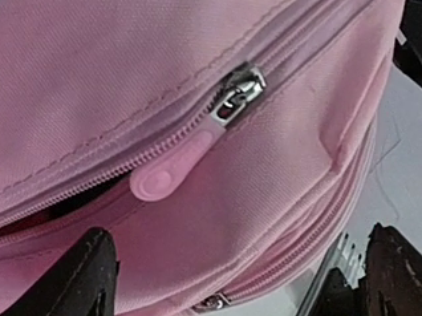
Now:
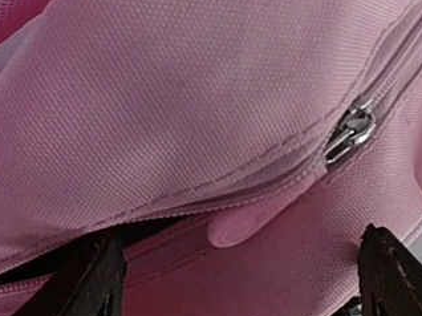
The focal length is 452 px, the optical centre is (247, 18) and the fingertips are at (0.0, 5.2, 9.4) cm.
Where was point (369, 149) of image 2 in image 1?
[263, 110]
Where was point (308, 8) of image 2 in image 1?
out of view
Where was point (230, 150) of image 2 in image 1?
[119, 103]
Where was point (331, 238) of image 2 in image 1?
[233, 189]
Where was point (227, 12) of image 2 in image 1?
out of view
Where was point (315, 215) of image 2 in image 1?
[217, 169]
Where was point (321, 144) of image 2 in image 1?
[202, 100]
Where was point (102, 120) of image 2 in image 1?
[26, 80]
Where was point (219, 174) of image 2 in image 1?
[114, 123]
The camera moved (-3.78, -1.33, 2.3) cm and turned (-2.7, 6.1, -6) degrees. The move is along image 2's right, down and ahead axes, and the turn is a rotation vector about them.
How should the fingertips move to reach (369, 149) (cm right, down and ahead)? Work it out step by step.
In image 1: (263, 110)
Lens distortion: large, but it has little effect on this depth
Corrected for the turn = (263, 110) rotated by (2.7, -6.1, 6) degrees = (206, 87)
Shift in x = 206 - 369 = -163 px
Pixels from centre = 206 - 247 = -41 px
Depth = (focal length × move right - pixels from centre × move ahead) / shift = (452 × (-3.78) - (-41) × 2.3) / (-163) = (-1708.56 - (-94.3)) / (-163) = -1614.26 / (-163) = 9.9 cm
Right of the camera ≈ 2.8 cm
Down from the camera ≈ 3.0 cm
Offset = (right, down, depth) - fingertips = (2.8, 3.0, 9.9) - (0.0, 5.2, 9.4) = (2.8, -2.2, 0.5) cm
Between the fingers? maybe
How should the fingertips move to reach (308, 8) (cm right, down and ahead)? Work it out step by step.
In image 1: out of view, so can't triangulate
Depth ≈ 8.9 cm
Right of the camera = (x - centre x) × depth / focal length = (308 - 247) × 8.9 / 452 = 1.2 cm
Down from the camera = (y - centre y) × depth / focal length = (8 - 18) × 8.9 / 452 = -0.2 cm
Offset = (right, down, depth) - fingertips = (1.2, -0.2, 8.9) - (0.0, 5.2, 9.4) = (1.2, -5.4, -0.5) cm
Between the fingers? no
